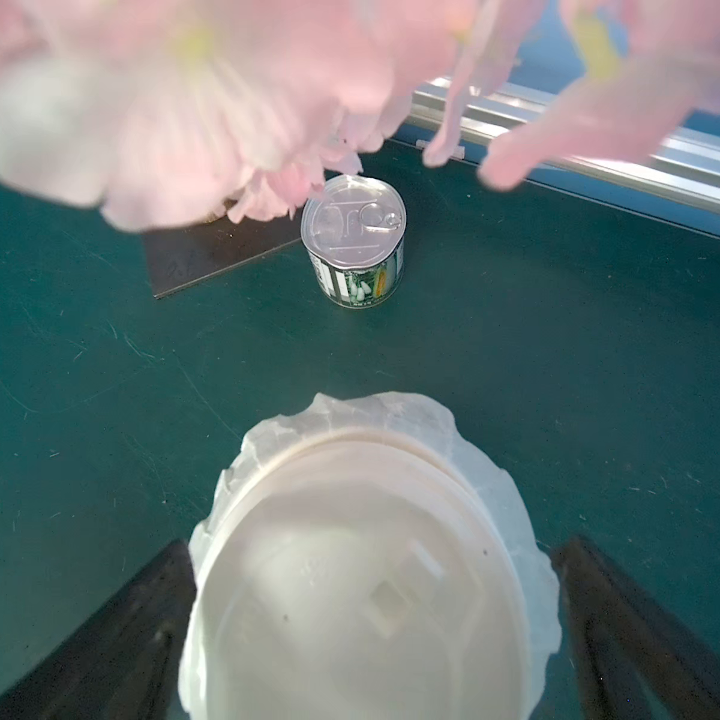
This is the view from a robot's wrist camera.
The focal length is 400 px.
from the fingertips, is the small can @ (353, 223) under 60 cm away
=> Yes.
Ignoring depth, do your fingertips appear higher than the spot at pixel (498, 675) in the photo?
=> Yes.
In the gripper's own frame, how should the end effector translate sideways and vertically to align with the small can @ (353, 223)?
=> Left: 1.2 cm; up: 3.0 cm.
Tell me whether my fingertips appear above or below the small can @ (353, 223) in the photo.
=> Below.
